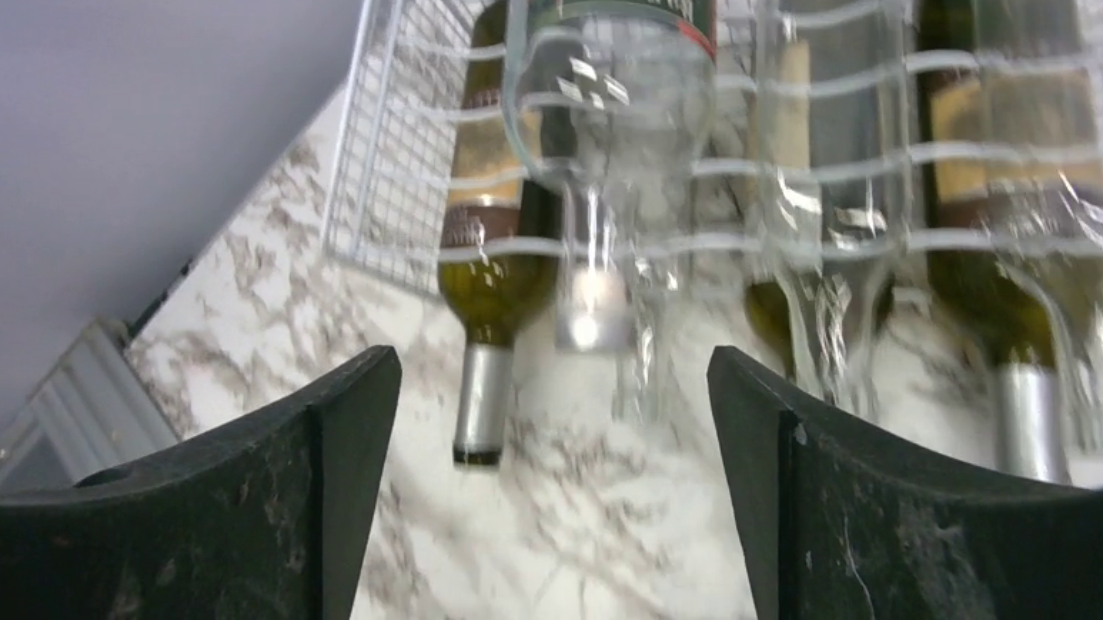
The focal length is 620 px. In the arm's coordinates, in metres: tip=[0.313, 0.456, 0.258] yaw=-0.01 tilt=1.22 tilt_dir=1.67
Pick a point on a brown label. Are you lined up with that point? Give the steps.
Brown label: at (1026, 113)
Going straight down, the gripper lands at: (688, 440)
Error right in the image: about 0.173 m
Error up in the image: about 0.131 m
Image right, in the arm's axes = (cos(yaw), sin(yaw)) = (cos(-0.01), sin(-0.01)) = (1.000, -0.010)
Image up, in the arm's axes = (-sin(yaw), cos(yaw)) = (0.010, 1.000)
Move = error right * image right + error up * image up = 0.173 * (1.000, -0.010) + 0.131 * (0.010, 1.000) = (0.174, 0.129) m
Goal = tip + move = (0.313, 0.456) + (0.174, 0.129) = (0.487, 0.585) m
Length of the move = sqrt(0.174^2 + 0.129^2) = 0.217 m
Lined up (within 0.02 m)? 0.217 >= 0.02, so no
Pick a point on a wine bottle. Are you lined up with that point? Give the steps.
Wine bottle: at (825, 134)
Going straight down, the gripper lands at: (688, 440)
Error right in the image: about 0.087 m
Error up in the image: about 0.132 m
Image right, in the arm's axes = (cos(yaw), sin(yaw)) = (cos(-0.01), sin(-0.01)) = (1.000, -0.010)
Image up, in the arm's axes = (-sin(yaw), cos(yaw)) = (0.010, 1.000)
Move = error right * image right + error up * image up = 0.087 * (1.000, -0.010) + 0.132 * (0.010, 1.000) = (0.088, 0.131) m
Goal = tip + move = (0.313, 0.456) + (0.088, 0.131) = (0.401, 0.587) m
Length of the move = sqrt(0.088^2 + 0.131^2) = 0.158 m
Lined up (within 0.02 m)? 0.158 >= 0.02, so no
